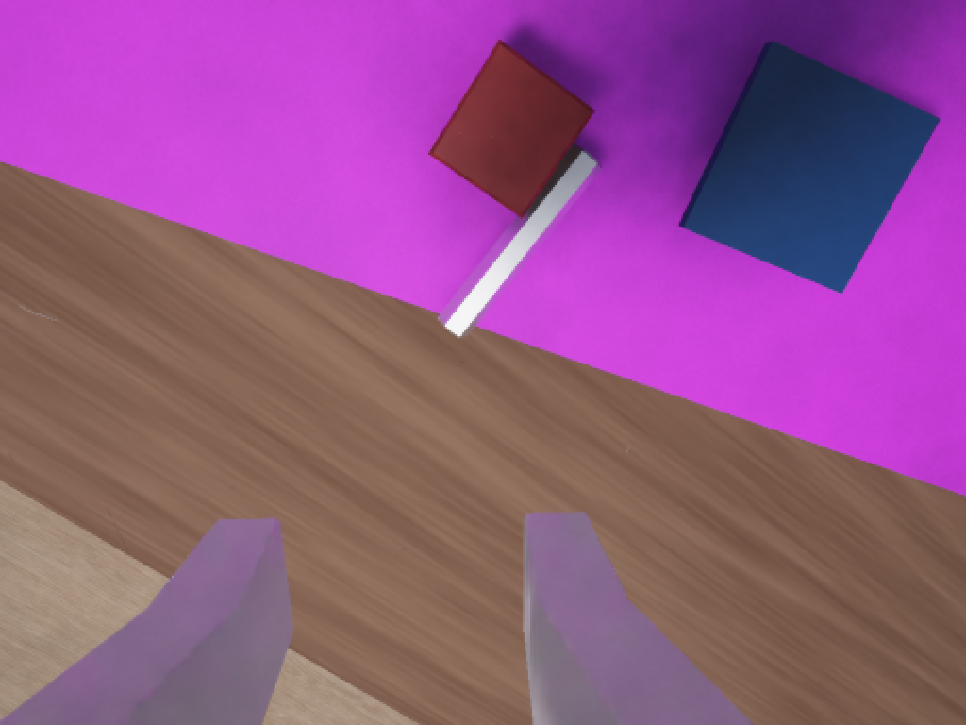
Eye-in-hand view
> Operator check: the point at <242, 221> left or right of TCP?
Left
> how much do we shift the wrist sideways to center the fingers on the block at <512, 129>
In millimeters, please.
Right: 19mm
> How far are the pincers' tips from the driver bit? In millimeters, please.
108mm
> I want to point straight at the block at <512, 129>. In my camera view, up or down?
Up
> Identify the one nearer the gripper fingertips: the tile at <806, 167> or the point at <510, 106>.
The point at <510, 106>
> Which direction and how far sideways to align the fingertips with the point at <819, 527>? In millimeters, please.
Right: 119mm
